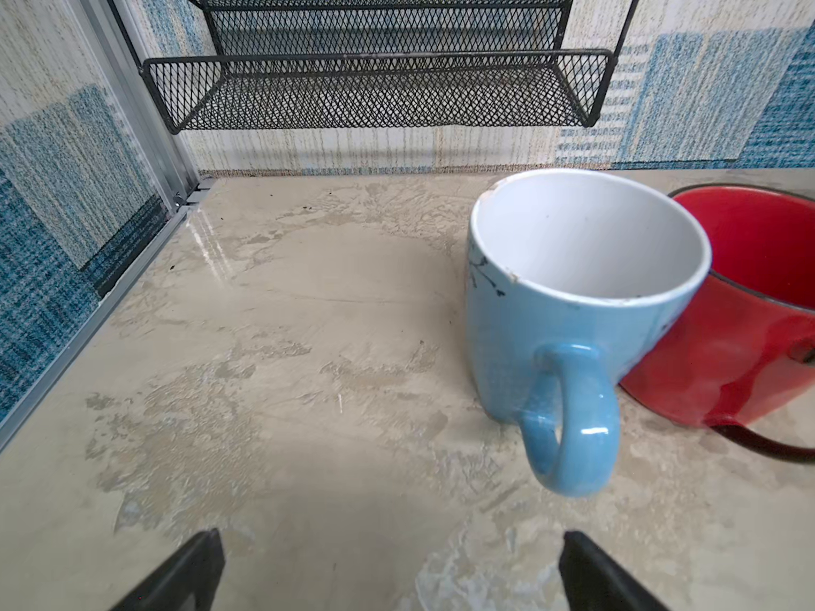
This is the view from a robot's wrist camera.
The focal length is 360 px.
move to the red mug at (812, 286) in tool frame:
20.8 centimeters to the right / 1.8 centimeters up / 9.7 centimeters forward
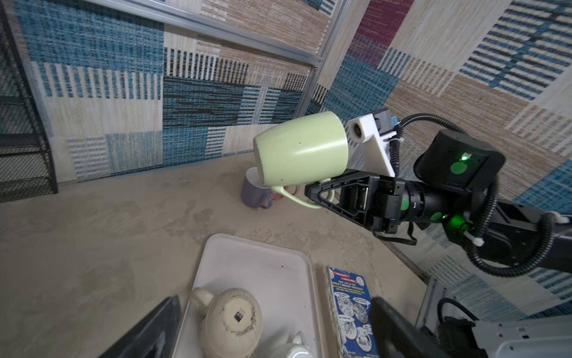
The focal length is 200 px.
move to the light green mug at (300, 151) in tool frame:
3.2 centimeters to the right / 0.7 centimeters up / 15.1 centimeters forward
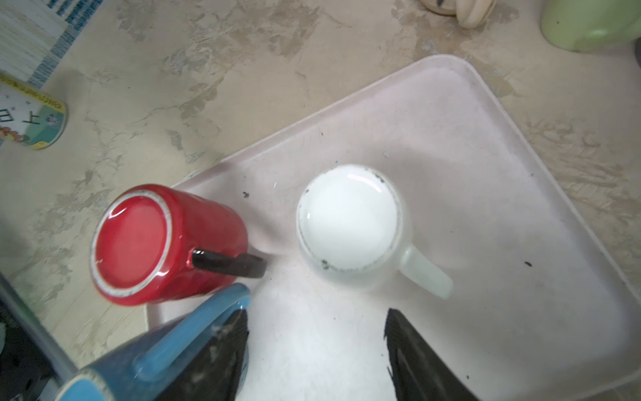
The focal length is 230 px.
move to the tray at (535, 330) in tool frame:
16.3 centimeters to the right / 6.9 centimeters down / 4.4 centimeters forward
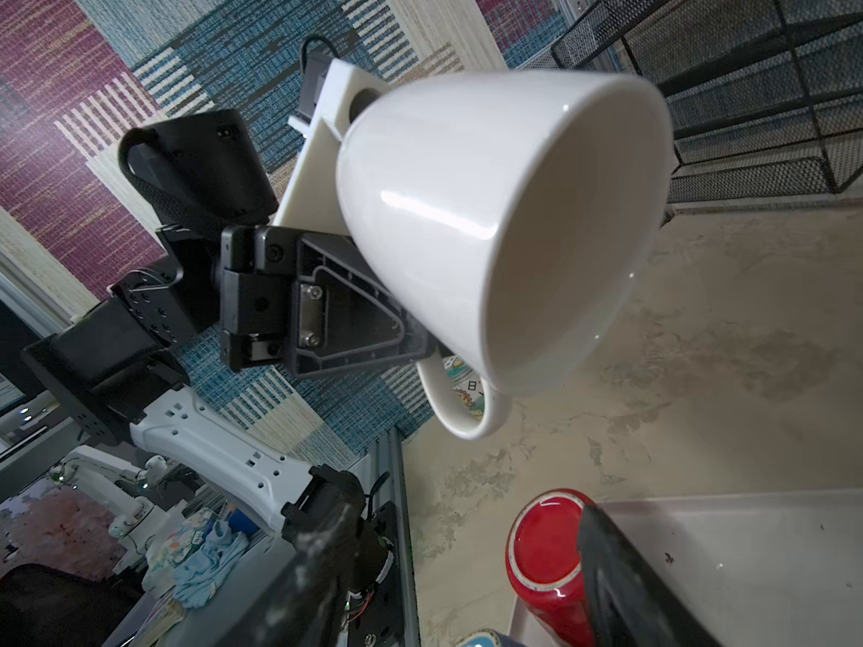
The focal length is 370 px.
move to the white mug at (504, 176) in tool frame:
0.9 centimeters to the right / 7.8 centimeters up / 1.6 centimeters forward
